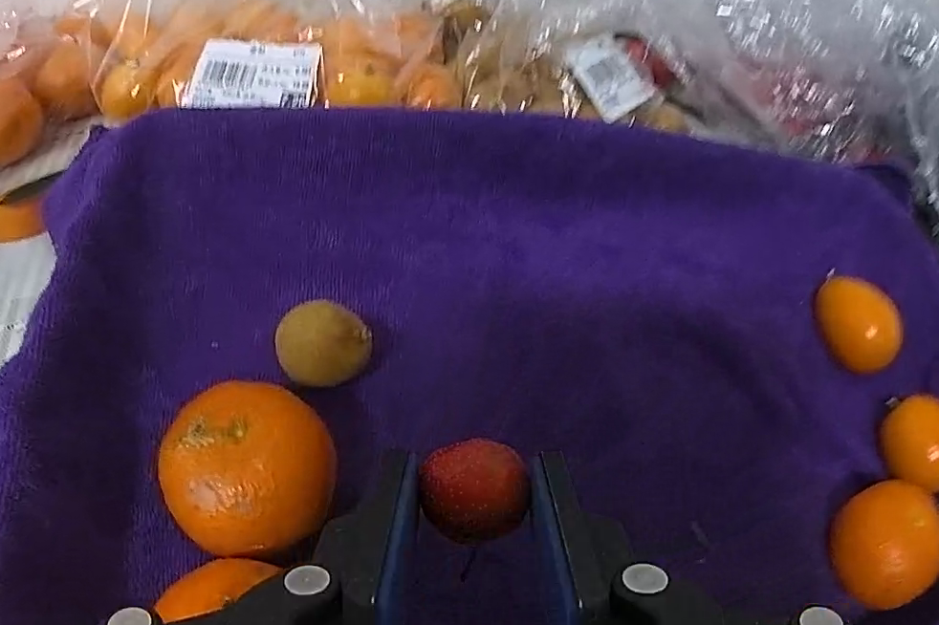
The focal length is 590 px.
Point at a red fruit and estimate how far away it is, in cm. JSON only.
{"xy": [476, 488], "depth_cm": 10.8}
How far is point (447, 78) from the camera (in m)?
0.237
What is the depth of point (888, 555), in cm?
12.4
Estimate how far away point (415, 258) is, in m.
0.194
